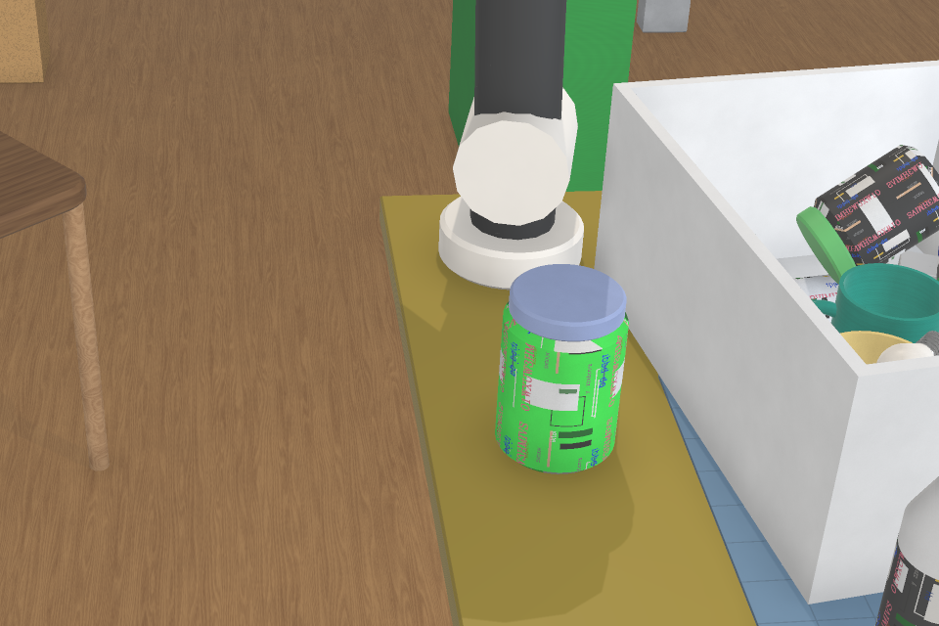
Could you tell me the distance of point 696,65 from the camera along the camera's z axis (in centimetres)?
357.6

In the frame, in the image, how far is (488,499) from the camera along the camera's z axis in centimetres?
101.7

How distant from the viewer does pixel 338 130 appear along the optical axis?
3.195m

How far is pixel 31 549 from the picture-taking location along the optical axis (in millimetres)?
2067

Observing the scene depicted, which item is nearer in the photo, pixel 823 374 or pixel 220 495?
pixel 823 374

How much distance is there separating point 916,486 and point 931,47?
3.046m

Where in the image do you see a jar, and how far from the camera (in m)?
(873, 212), 1.110 m

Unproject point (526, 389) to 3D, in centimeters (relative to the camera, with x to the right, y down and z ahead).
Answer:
(3.8, 5.0, 100.8)

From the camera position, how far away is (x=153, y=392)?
238.2 centimetres

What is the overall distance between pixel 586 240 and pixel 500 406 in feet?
1.028

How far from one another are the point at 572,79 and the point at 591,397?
1.567 metres

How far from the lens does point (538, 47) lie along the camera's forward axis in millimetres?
1155

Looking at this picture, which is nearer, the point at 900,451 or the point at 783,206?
the point at 900,451

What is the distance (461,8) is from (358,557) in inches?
52.95

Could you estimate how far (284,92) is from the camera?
334.2 cm

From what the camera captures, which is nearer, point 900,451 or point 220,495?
point 900,451

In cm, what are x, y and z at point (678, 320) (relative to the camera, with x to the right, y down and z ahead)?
(14.9, 0.5, 109.6)

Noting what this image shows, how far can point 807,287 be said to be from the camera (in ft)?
3.786
